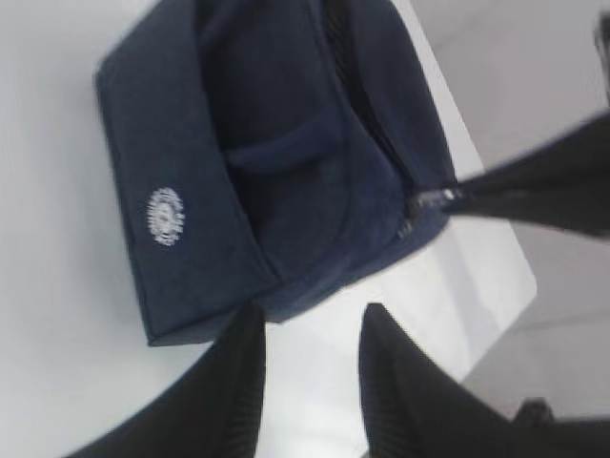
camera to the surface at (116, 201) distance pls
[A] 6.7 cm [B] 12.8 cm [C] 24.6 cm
[C]
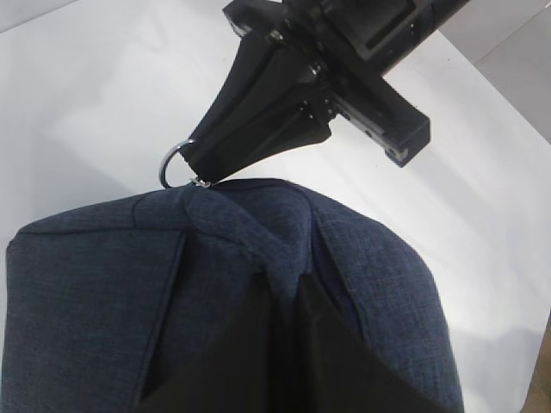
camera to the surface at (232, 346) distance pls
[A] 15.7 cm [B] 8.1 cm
[B]
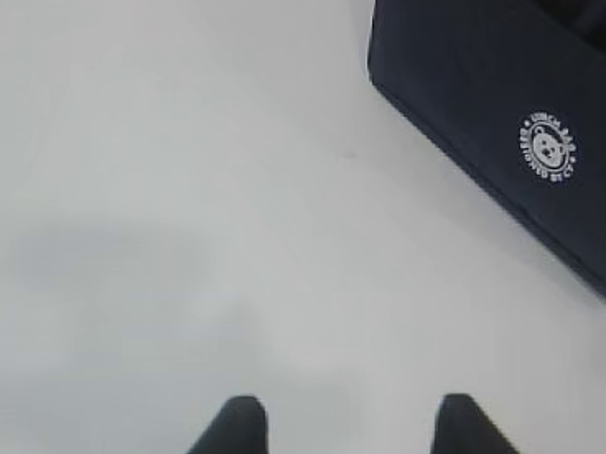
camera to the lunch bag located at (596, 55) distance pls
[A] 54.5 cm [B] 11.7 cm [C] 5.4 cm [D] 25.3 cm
[D]
